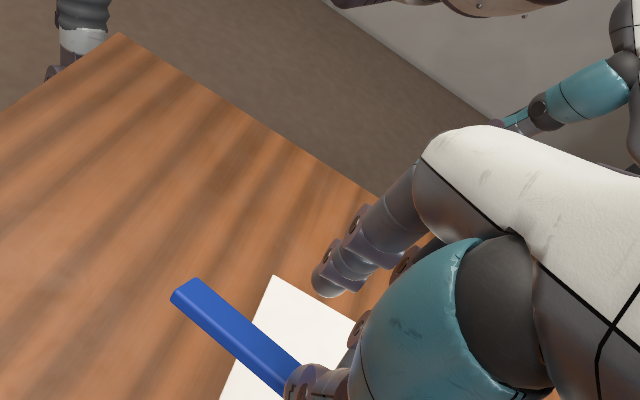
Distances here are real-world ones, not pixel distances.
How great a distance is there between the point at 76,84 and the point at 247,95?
1.385m

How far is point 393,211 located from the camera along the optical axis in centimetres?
17.7

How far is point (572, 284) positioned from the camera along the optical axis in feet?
0.259

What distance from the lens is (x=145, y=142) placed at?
1.656 feet

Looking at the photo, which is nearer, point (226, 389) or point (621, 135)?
point (226, 389)

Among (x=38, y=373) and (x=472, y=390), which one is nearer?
(x=472, y=390)

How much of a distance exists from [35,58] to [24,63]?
0.041 metres

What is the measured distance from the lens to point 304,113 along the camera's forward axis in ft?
6.488

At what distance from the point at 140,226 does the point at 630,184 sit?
421 millimetres

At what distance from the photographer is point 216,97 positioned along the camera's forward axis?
1.978 ft

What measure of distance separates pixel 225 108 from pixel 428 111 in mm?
2088

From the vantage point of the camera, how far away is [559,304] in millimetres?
79

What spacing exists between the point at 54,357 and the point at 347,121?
1.837 meters

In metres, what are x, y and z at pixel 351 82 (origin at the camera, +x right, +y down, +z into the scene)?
(0.149, -0.558, 2.318)

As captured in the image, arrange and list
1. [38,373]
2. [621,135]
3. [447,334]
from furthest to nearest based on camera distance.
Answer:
[621,135], [38,373], [447,334]

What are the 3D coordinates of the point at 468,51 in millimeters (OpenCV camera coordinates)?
(808, -808, 2659)

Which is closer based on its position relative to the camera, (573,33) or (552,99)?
(552,99)

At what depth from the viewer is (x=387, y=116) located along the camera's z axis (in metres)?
2.299

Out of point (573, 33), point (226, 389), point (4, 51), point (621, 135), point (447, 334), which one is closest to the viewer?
point (447, 334)

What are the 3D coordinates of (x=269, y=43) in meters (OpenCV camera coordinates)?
(-0.223, -0.691, 2.159)

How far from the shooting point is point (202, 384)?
0.388 meters

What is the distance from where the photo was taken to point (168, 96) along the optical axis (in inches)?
22.11

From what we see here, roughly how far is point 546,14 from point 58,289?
265.9 cm
